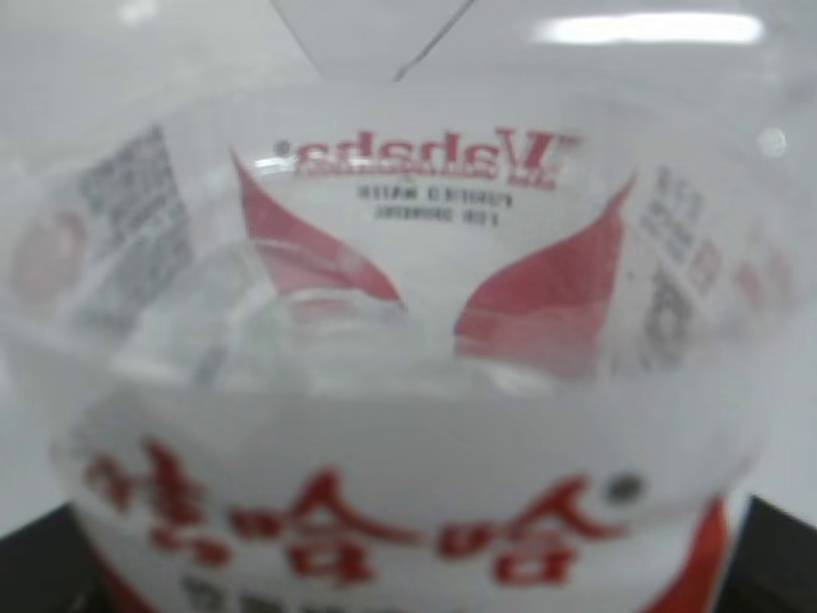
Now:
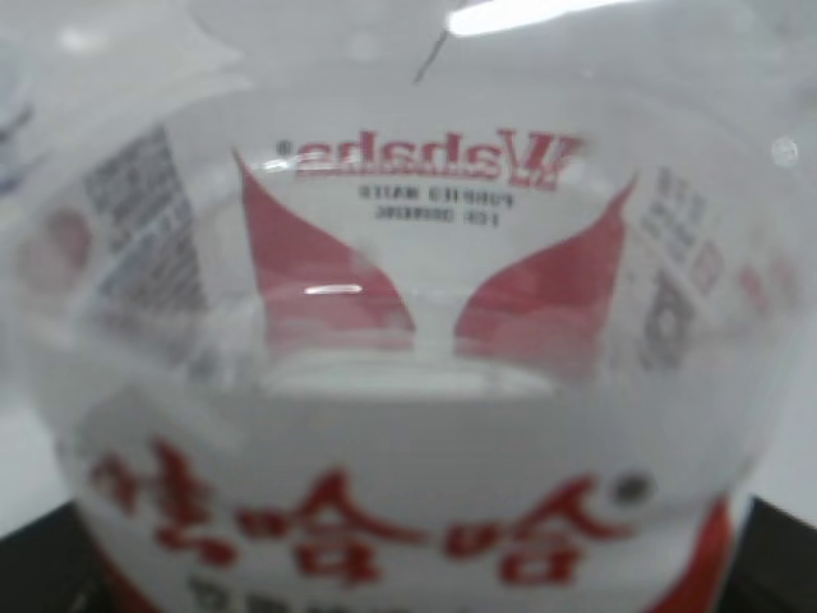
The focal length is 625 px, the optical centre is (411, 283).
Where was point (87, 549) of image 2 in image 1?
on the gripper
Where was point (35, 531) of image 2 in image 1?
on the gripper
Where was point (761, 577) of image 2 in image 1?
on the gripper
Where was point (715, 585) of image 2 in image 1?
on the gripper
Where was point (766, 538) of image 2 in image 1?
on the gripper
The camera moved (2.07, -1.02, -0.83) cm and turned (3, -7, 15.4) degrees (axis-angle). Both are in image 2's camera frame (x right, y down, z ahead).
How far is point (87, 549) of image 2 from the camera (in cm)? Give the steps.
Match in image 1: it moves with the camera, so can't triangulate
Depth ≈ 6.6 cm
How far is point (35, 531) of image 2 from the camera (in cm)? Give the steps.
Match in image 1: it moves with the camera, so can't triangulate
Depth ≈ 7.1 cm
